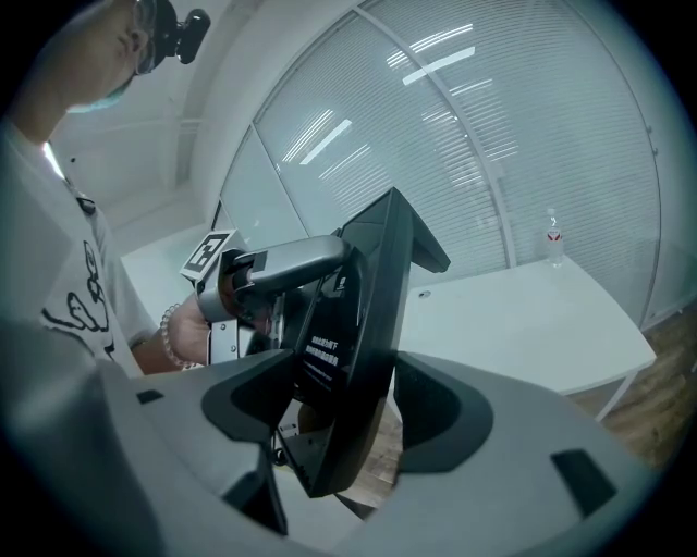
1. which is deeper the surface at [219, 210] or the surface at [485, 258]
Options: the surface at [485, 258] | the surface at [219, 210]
the surface at [219, 210]
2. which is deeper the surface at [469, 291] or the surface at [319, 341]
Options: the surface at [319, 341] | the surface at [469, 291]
the surface at [469, 291]
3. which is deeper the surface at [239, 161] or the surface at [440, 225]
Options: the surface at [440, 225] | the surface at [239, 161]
the surface at [239, 161]
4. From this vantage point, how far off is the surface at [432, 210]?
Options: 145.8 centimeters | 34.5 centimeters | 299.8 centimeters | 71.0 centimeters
71.0 centimeters
